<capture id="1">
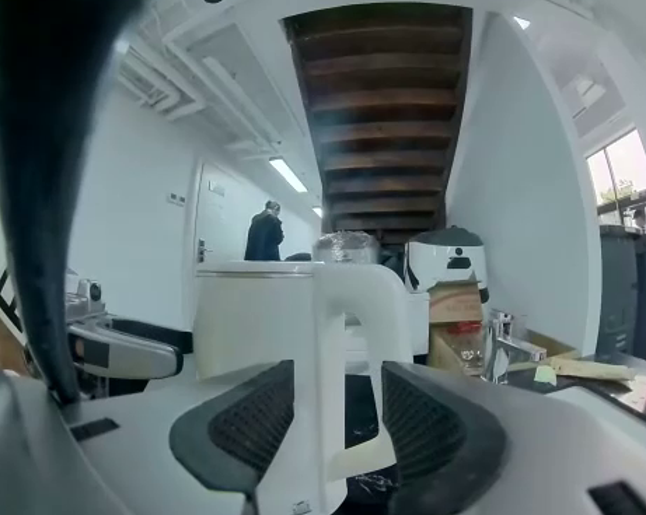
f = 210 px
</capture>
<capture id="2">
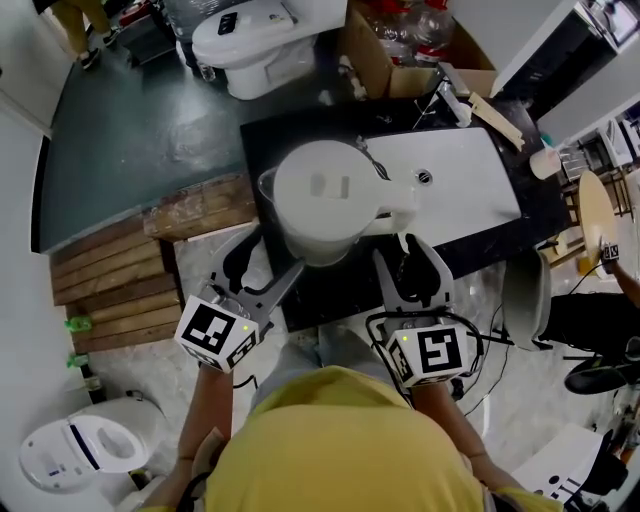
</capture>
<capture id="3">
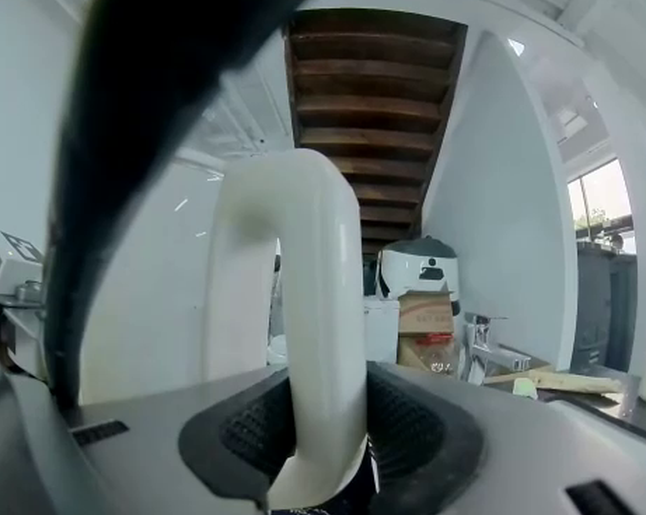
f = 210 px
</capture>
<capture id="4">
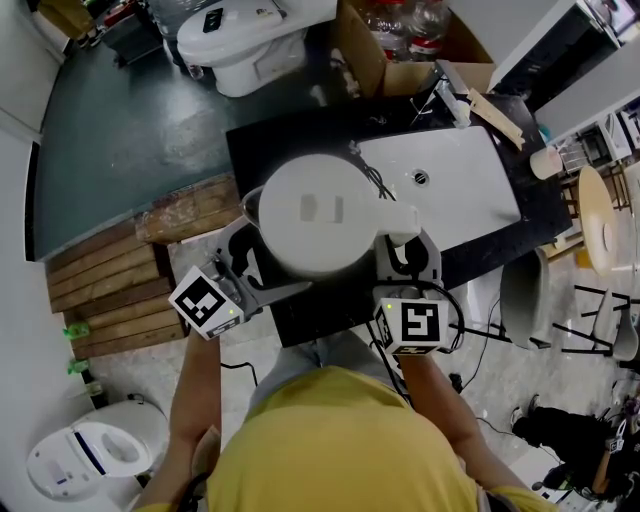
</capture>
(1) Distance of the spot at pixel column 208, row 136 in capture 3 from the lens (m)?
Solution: 2.32 m
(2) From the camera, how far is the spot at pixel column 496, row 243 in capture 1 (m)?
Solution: 1.19 m
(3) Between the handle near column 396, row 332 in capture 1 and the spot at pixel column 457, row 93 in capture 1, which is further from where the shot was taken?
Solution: the spot at pixel column 457, row 93 in capture 1
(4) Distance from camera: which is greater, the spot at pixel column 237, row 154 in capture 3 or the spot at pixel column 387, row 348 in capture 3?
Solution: the spot at pixel column 237, row 154 in capture 3
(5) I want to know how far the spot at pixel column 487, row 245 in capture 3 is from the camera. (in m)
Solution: 1.09 m
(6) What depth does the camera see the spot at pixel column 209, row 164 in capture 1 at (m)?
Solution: 2.31 m
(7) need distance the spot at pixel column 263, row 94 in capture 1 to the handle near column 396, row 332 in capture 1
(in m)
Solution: 2.47 m
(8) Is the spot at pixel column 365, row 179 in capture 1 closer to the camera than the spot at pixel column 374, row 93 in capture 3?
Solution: no
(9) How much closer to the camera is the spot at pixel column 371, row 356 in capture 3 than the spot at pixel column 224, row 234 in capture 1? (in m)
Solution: 1.65 m
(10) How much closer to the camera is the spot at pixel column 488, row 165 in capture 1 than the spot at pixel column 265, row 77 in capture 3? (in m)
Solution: 0.26 m
